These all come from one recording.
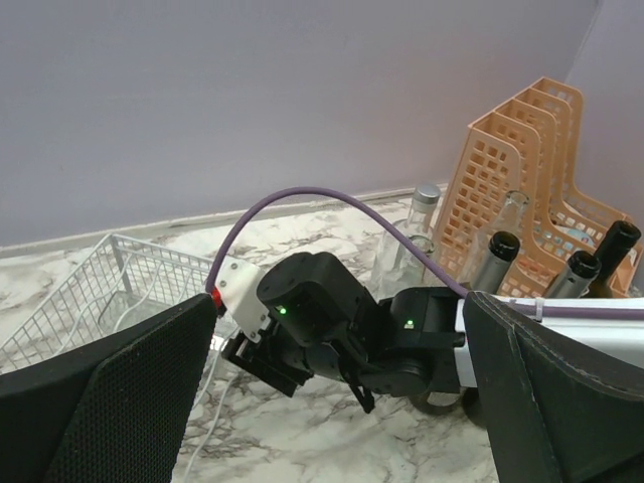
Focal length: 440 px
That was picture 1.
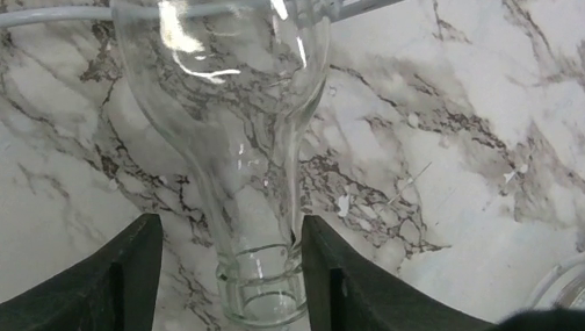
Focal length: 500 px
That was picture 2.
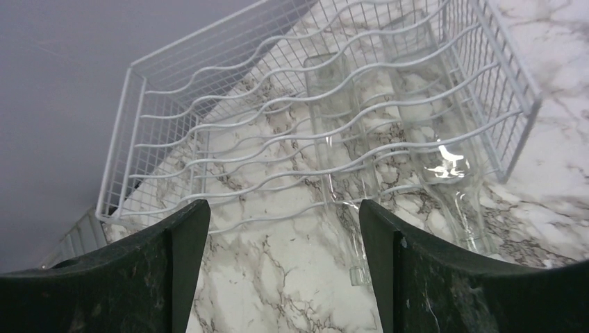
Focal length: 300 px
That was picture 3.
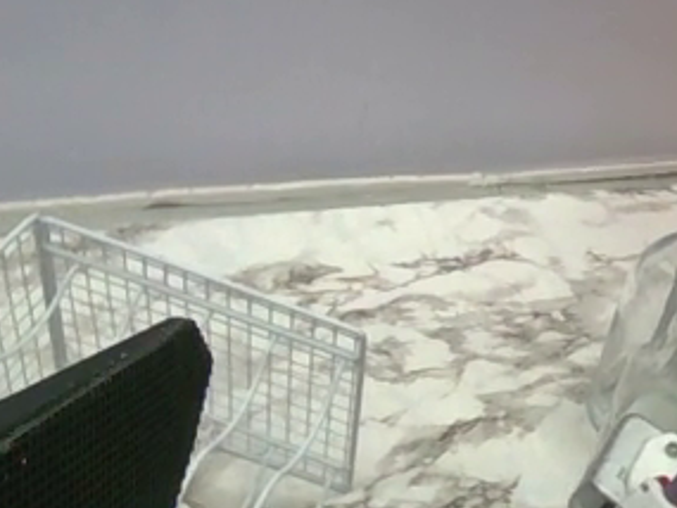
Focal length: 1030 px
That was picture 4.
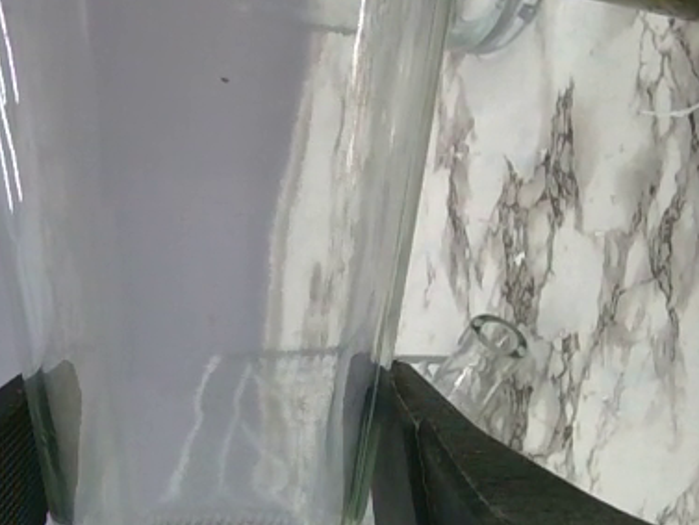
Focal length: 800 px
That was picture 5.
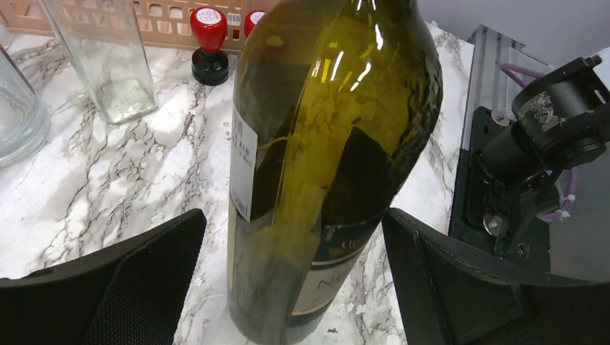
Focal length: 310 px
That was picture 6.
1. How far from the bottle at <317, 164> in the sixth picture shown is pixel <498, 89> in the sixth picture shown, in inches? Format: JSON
{"answer_in": 20.3}
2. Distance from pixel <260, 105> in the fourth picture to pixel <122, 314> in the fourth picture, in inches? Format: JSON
{"answer_in": 7.7}
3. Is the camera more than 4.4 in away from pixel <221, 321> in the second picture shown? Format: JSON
{"answer": true}
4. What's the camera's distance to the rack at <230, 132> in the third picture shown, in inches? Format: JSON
{"answer_in": 18.5}
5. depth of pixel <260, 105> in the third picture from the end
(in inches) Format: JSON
{"answer_in": 32.5}
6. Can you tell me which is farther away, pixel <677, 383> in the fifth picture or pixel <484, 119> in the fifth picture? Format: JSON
{"answer": "pixel <484, 119> in the fifth picture"}
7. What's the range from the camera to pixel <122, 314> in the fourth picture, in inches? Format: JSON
{"answer_in": 29.3}
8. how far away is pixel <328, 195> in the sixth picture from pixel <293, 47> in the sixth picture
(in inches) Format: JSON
{"answer_in": 1.9}
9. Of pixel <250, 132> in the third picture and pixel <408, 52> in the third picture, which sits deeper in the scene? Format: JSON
{"answer": "pixel <250, 132> in the third picture"}
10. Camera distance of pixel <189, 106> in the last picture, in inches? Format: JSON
{"answer_in": 13.3}
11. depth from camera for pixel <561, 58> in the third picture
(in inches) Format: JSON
{"answer_in": 12.3}
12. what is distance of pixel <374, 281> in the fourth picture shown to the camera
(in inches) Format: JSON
{"answer_in": 31.5}
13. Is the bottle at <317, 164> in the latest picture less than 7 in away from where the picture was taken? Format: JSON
{"answer": true}
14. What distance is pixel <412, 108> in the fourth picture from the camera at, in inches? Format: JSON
{"answer_in": 33.6}
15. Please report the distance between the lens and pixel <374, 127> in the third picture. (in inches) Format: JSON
{"answer_in": 14.5}
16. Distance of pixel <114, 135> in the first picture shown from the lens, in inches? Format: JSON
{"answer_in": 26.9}
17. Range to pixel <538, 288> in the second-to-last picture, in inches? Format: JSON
{"answer_in": 16.6}
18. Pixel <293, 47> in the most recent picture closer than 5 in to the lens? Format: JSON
{"answer": true}
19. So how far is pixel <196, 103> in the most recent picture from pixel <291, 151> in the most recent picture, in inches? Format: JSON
{"answer_in": 11.1}
